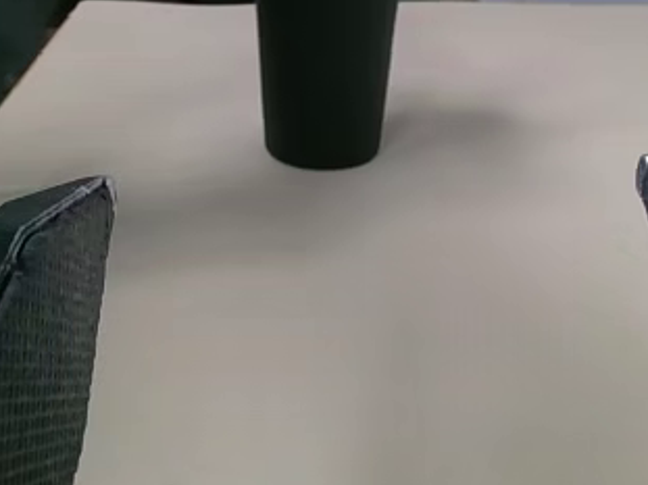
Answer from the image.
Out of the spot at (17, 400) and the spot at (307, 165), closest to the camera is the spot at (17, 400).
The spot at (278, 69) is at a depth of 37.4 cm.
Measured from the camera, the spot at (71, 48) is 58.1 cm away.
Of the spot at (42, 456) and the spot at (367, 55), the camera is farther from the spot at (367, 55).
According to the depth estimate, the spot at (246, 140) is 42.1 cm from the camera.
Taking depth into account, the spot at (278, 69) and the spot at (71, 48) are 27.0 cm apart.
